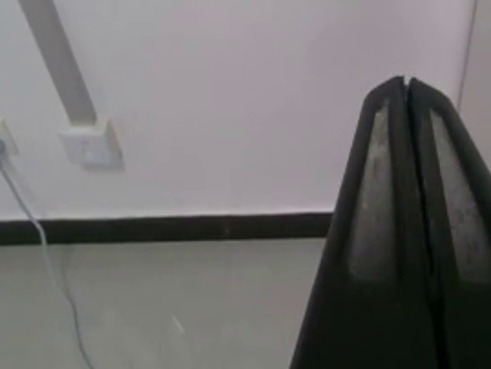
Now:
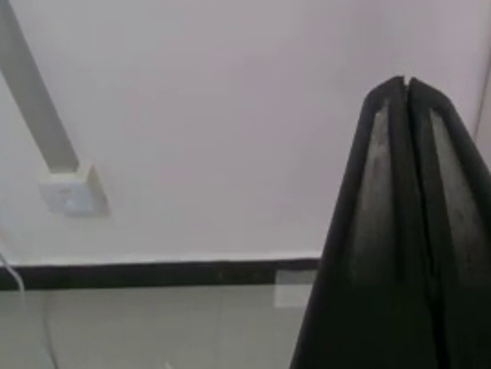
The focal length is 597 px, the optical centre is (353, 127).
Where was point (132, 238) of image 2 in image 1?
[145, 191]
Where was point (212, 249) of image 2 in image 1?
[220, 202]
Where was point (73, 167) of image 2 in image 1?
[92, 120]
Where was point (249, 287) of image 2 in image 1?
[254, 242]
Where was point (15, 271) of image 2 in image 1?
[39, 225]
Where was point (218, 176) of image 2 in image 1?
[225, 129]
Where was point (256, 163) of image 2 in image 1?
[260, 117]
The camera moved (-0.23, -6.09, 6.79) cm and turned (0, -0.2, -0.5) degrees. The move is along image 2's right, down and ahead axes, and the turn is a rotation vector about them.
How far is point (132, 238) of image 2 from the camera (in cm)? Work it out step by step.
Match in image 1: (145, 191)
Lens distortion: small
With the camera's turn undone = (145, 191) rotated by (0, 0.2, 0.5) degrees = (147, 189)
Parallax in y = 189 - 238 = -49 px
Pixels from centre = 189 - 127 = 62 px
Depth = (focal length * move down - pixels from centre * move ahead) / parallax = (597 * (-6.09) - 62 * 6.79) / (-49) = (-3635.73 - 420.98) / (-49) = -4056.71 / (-49) = 82.8 cm
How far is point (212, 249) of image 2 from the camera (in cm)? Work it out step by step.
Match in image 1: (220, 202)
Lens distortion: small
With the camera's turn undone = (220, 202) rotated by (0, 0.2, 0.5) degrees = (222, 201)
Parallax in y = 201 - 249 = -48 px
Pixels from centre = 201 - 127 = 74 px
Depth = (focal length * move down - pixels from centre * move ahead) / parallax = (597 * (-6.09) - 74 * 6.79) / (-48) = (-3635.73 - 502.46) / (-48) = -4138.19 / (-48) = 86.2 cm
